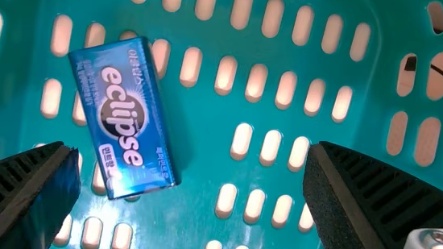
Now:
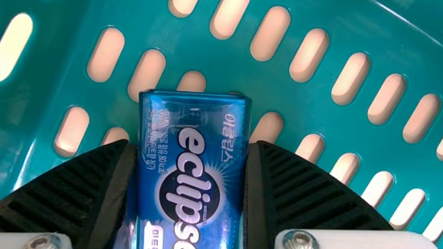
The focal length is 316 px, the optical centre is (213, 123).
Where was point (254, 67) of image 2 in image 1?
[169, 17]
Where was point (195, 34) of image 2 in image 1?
[120, 4]
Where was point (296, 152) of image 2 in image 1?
[219, 73]
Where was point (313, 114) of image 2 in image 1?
[222, 41]
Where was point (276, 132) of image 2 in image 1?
[200, 62]
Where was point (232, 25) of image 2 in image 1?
out of view
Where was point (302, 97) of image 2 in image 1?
[210, 31]
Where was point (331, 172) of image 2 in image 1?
[250, 83]
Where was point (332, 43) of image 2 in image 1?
out of view
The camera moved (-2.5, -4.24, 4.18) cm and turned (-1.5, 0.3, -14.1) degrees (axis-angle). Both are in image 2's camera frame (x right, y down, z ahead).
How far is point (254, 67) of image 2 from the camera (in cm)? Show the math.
Match in image 1: (169, 17)
Lens distortion: small
With the camera's turn undone = (169, 17) rotated by (1.5, -0.3, 14.1) degrees = (195, 0)
Shift in y = 0 − 67 = -67 px
Pixels from centre = 0 − 123 = -123 px
Depth = (focal length × move down − pixels from centre × move ahead) / shift = (316 × (-4.24) − (-123) × 4.18) / (-67) = (-1339.84 − (-514.14)) / (-67) = -825.7 / (-67) = 12.3 cm
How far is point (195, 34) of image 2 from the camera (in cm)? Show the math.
Match in image 1: (120, 4)
Lens distortion: small
With the camera's turn undone = (120, 4) rotated by (1.5, -0.3, 14.1) degrees = (150, -25)
Shift in y = -25 − 34 = -59 px
Pixels from centre = -25 − 123 = -148 px
Depth = (focal length × move down − pixels from centre × move ahead) / shift = (316 × (-4.24) − (-148) × 4.18) / (-59) = (-1339.84 − (-618.64)) / (-59) = -721.2 / (-59) = 12.2 cm
